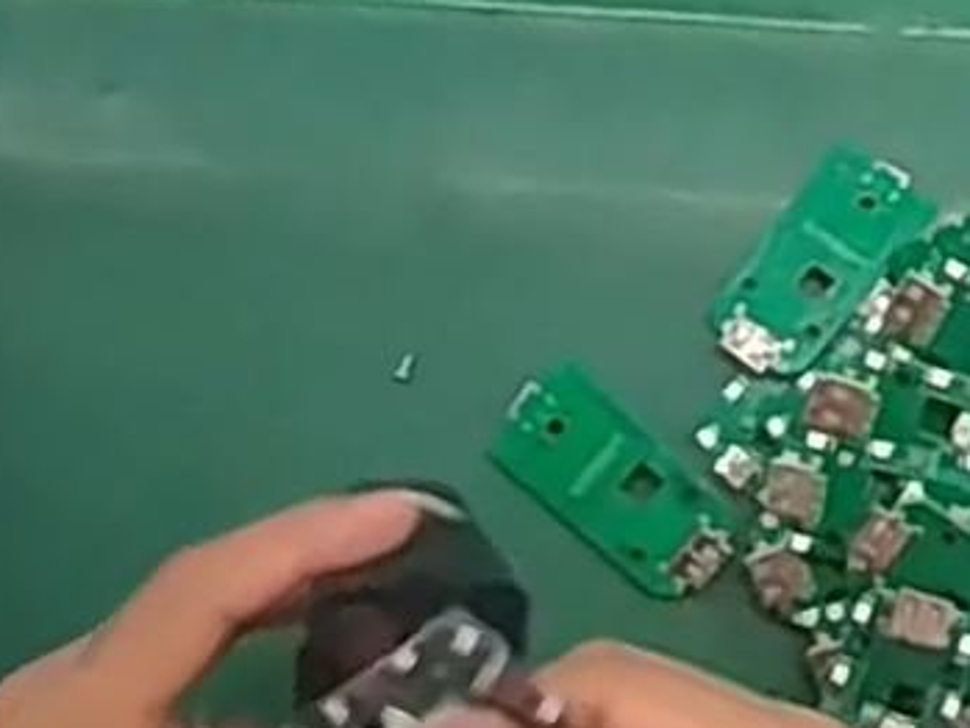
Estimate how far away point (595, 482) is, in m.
0.451
